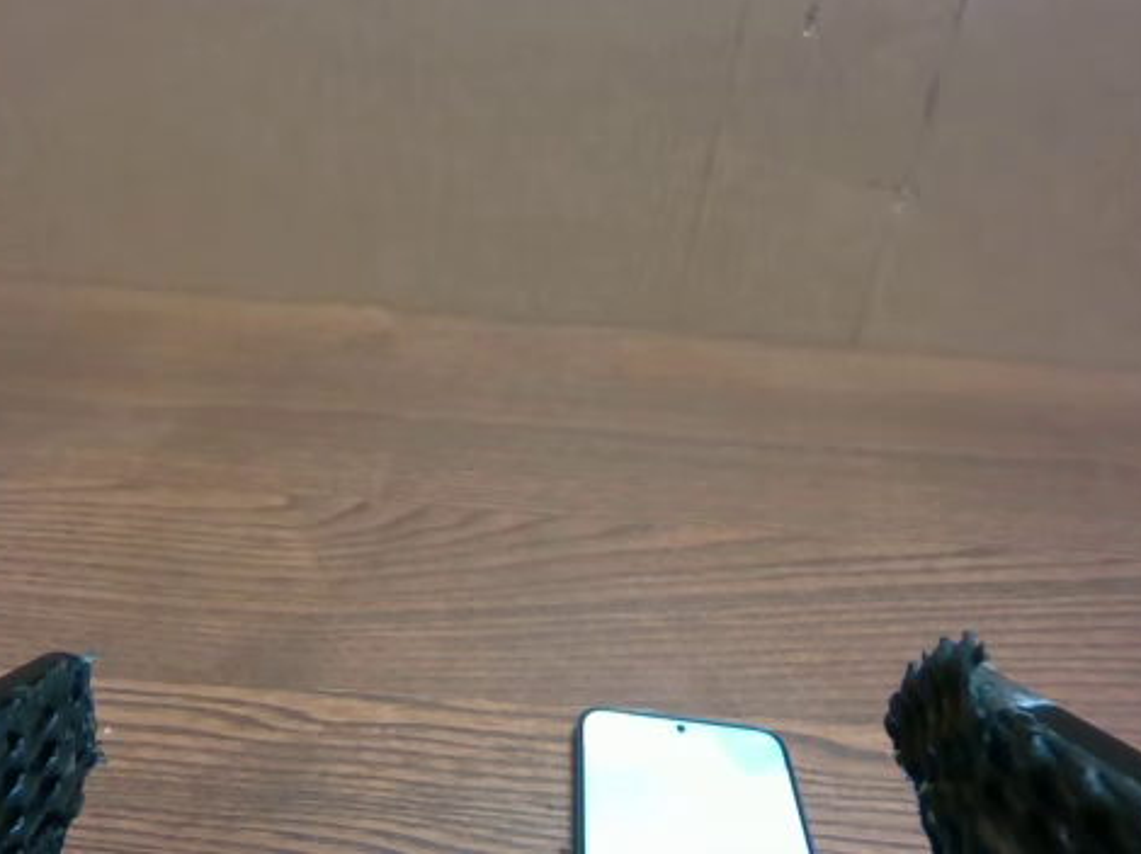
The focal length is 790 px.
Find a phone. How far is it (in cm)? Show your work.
Pixel: (685, 782)
Endpoints: (576, 781), (795, 781)
Size in pixels = 795 - 576 = 219 px
True size ≈ 7.7 cm
Depth = focal length * true size / size in pixels = 790 * 7.7 / 219 = 27.8 cm
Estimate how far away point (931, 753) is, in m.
0.085
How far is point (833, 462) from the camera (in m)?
0.473
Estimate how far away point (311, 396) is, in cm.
48.8
